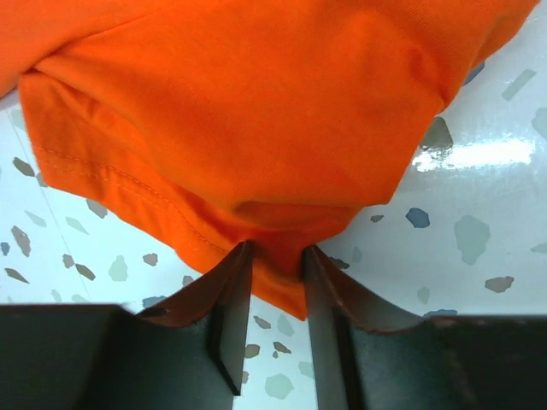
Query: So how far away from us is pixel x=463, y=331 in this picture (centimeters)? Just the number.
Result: 3.2
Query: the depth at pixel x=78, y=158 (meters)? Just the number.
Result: 0.156
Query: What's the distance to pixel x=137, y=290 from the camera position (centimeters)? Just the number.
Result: 19.2
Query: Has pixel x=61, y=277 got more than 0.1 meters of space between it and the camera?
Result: yes
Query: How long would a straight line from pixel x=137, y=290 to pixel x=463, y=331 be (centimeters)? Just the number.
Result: 19.2
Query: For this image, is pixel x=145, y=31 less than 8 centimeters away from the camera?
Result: no
